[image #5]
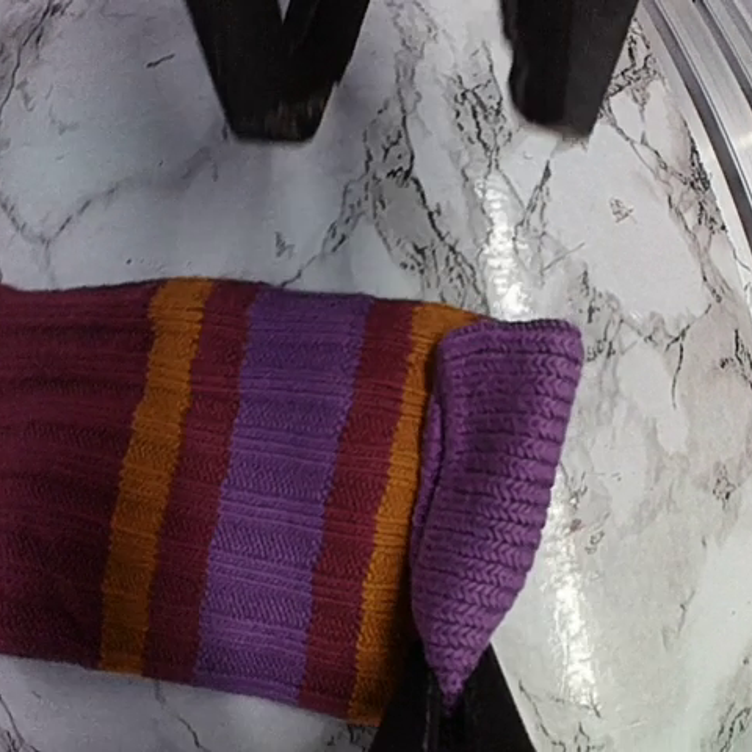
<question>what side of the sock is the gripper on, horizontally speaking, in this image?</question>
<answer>right</answer>
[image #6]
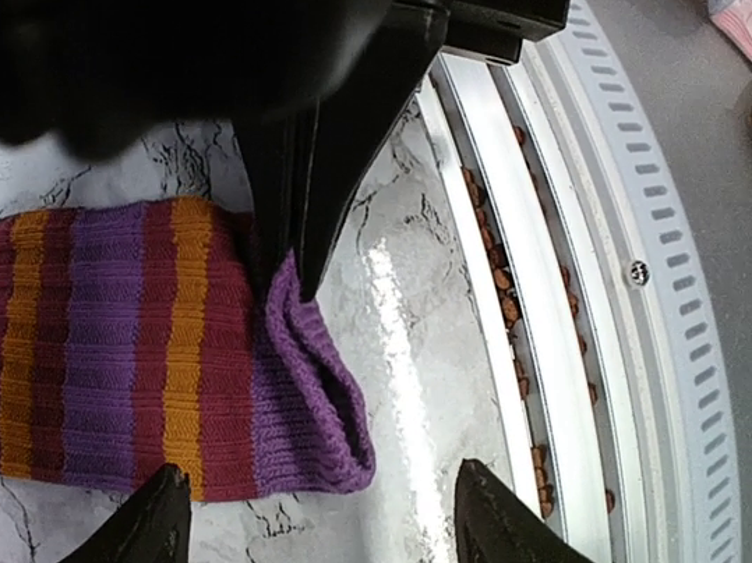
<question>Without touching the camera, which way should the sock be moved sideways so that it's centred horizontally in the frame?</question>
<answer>right</answer>
